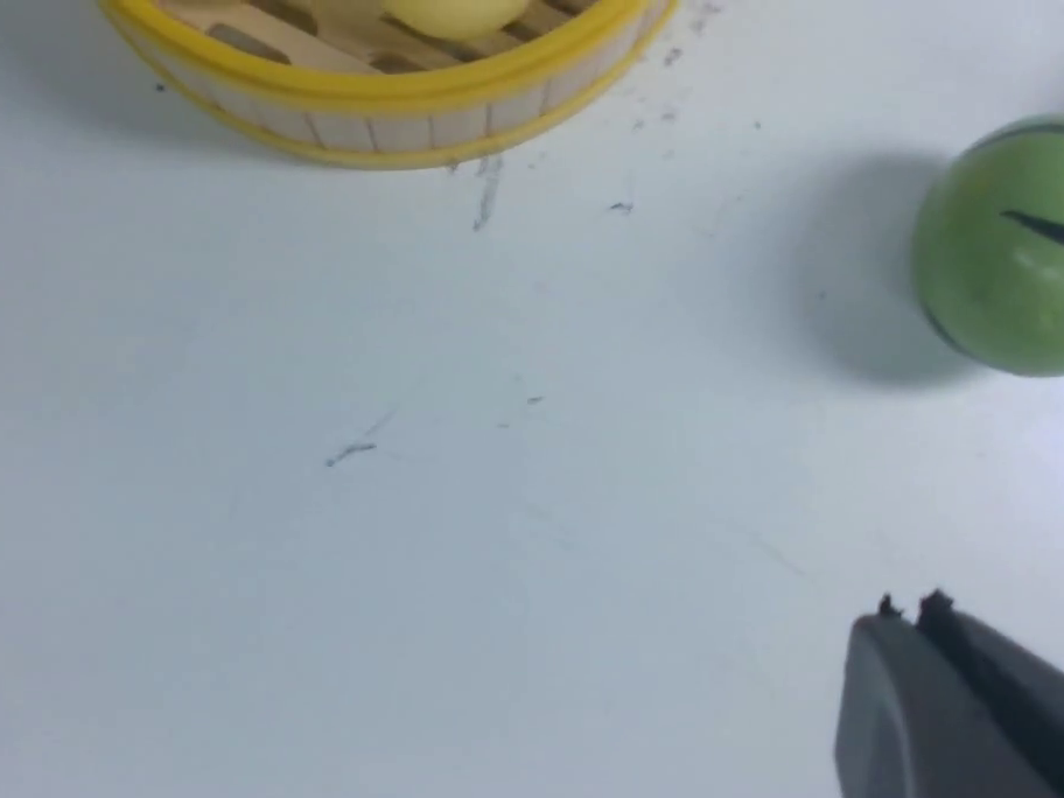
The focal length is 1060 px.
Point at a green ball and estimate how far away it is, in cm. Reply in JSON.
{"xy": [1055, 243], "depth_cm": 27.8}
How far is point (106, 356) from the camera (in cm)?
35.2
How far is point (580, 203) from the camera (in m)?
0.352
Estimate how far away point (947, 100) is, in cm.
35.1
